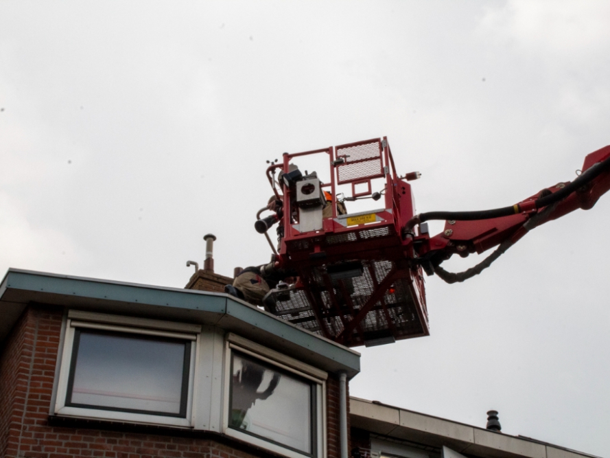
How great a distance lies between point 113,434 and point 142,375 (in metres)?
0.86

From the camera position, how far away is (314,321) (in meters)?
16.5

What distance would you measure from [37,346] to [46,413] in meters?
0.90

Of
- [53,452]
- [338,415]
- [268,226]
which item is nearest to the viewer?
[53,452]

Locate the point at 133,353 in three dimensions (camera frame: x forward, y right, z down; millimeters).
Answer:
(11468, -2115, 1540)

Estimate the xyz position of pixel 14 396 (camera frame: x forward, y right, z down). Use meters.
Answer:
(10.67, -3.33, 1.92)

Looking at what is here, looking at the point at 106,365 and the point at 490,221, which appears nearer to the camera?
the point at 106,365

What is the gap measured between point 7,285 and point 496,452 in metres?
8.35

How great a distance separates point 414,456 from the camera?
14.7m

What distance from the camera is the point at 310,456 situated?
12.0 metres

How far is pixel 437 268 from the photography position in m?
15.5

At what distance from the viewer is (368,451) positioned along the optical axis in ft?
46.5

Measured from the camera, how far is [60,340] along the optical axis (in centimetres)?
1124

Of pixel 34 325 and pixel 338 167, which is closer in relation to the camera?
pixel 34 325

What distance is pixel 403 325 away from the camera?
54.4ft

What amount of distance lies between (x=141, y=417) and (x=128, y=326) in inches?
48.2

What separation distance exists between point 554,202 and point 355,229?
331 cm

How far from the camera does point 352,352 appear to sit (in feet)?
42.5

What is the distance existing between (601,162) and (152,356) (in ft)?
25.6

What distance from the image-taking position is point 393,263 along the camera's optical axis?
49.4ft

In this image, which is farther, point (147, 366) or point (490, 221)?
point (490, 221)

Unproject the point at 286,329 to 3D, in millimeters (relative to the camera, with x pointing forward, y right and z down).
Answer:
(12290, -245, 1325)

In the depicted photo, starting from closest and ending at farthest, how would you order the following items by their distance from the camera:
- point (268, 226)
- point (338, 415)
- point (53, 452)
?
point (53, 452) < point (338, 415) < point (268, 226)
